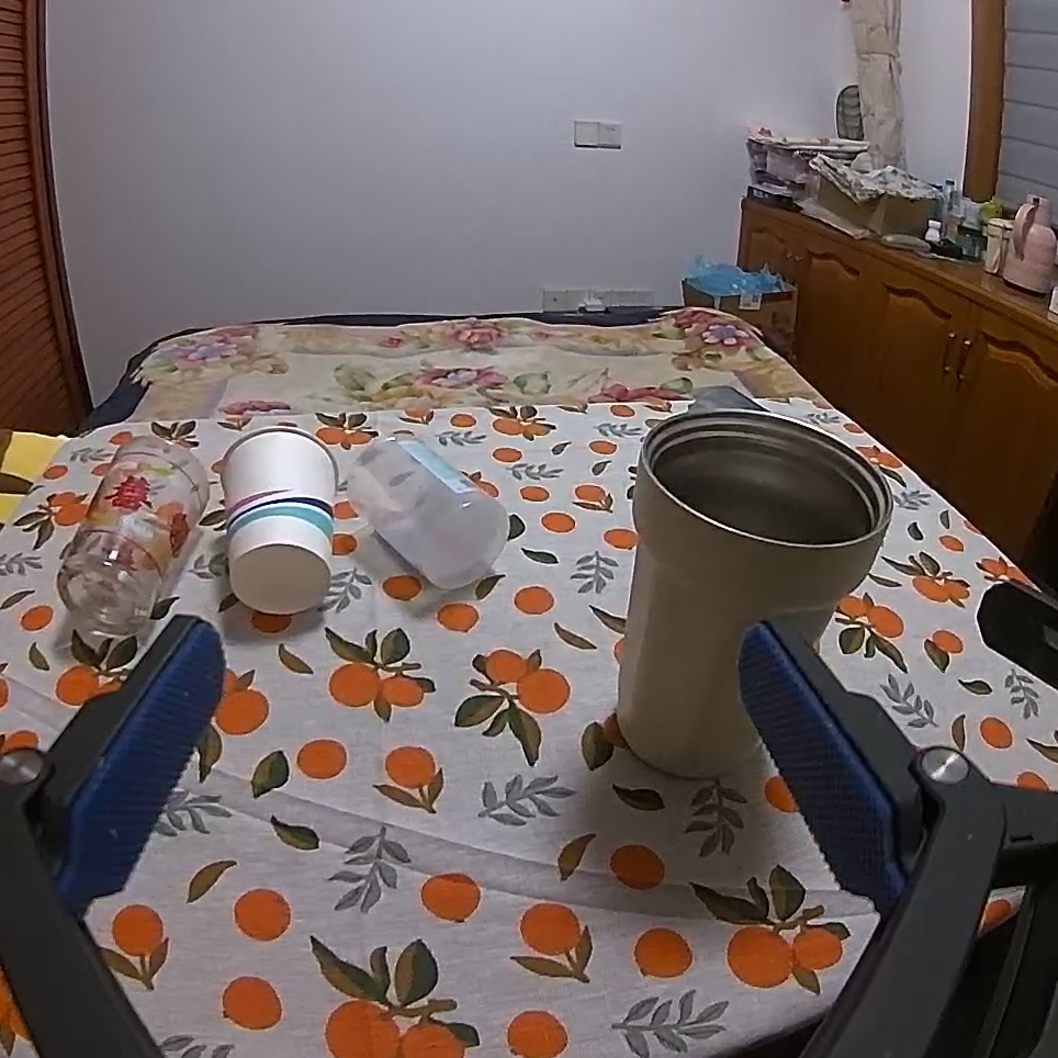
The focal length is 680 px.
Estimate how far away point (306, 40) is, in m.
1.87
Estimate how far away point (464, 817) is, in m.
0.23
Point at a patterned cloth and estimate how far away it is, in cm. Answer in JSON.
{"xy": [303, 368], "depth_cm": 131.1}
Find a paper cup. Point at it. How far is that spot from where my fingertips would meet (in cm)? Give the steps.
Where the fingertips would meet: pixel (481, 611), depth ~ 13.1 cm
Paper cup: pixel (279, 476), depth ~ 34.3 cm
Forward = object depth - fingertip depth = 34.3 - 13.1 = 21.2 cm
Right of the fingertips ~ -10.7 cm
Down from the fingertips ~ -1.3 cm
Total distance = sqrt(forward**2 + right**2 + down**2) = sqrt(21.2**2 + (-10.7)**2 + (-1.3)**2) = 23.8 cm
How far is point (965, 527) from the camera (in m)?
0.41
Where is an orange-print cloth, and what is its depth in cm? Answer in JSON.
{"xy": [413, 884], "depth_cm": 20.6}
